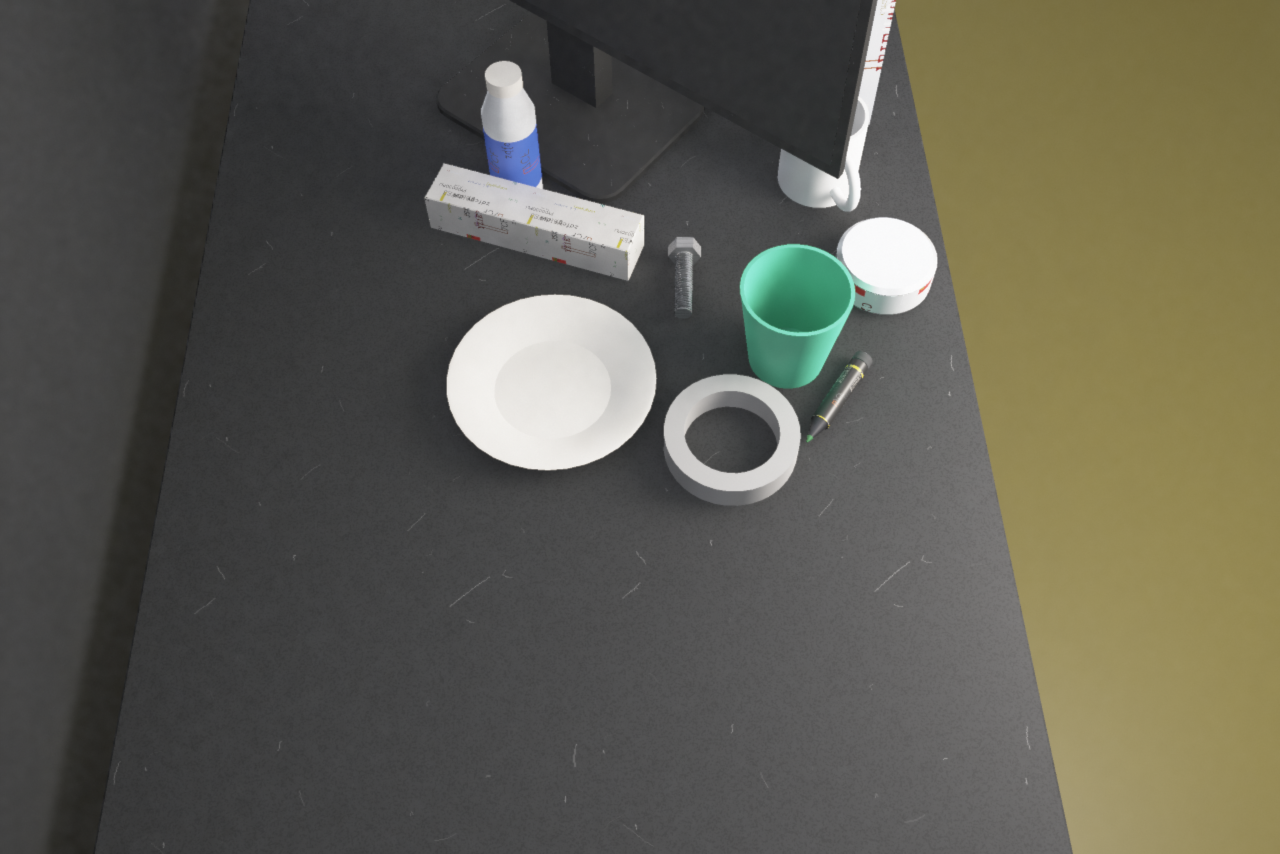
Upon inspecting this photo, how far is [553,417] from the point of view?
1.012 meters

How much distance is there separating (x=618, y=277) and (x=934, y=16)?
59.89 inches

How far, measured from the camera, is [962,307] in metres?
1.991

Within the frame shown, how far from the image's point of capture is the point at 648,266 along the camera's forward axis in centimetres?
109.7

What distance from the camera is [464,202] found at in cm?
108.2

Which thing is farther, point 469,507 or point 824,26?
point 469,507

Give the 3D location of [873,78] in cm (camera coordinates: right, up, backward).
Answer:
(21.3, 31.7, -113.5)

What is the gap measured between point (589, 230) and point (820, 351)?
0.231m

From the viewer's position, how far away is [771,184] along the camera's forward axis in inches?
45.15

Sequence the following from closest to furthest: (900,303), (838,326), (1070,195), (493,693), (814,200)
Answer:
(493,693), (838,326), (900,303), (814,200), (1070,195)

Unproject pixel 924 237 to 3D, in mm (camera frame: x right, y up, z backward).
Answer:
(244, 163, -1069)

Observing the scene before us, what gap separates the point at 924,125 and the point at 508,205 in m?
1.321

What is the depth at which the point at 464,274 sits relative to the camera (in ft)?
3.587

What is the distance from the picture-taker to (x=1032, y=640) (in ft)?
5.575

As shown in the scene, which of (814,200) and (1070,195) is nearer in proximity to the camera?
(814,200)

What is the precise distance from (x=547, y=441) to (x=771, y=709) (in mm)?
276

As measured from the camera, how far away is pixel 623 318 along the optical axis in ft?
3.427

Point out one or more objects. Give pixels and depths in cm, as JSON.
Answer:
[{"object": "cup", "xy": [793, 305], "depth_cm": 103.7}, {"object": "bottle", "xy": [510, 126], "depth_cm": 105.0}]
